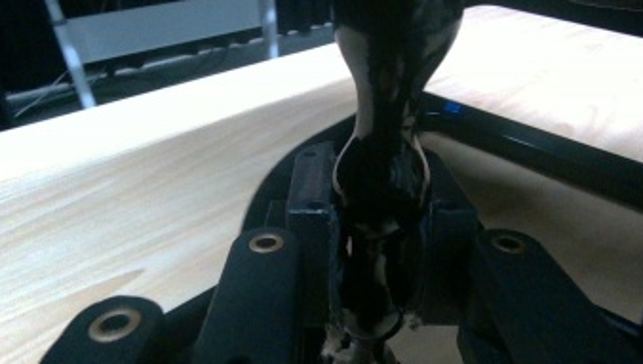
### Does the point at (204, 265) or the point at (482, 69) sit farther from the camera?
point at (482, 69)

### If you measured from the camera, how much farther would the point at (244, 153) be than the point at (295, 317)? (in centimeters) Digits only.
21.7

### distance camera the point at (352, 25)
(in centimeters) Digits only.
6.6

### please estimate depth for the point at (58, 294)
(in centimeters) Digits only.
18.4

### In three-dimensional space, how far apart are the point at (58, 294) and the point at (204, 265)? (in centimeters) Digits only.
6.3

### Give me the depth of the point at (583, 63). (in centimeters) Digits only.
39.7

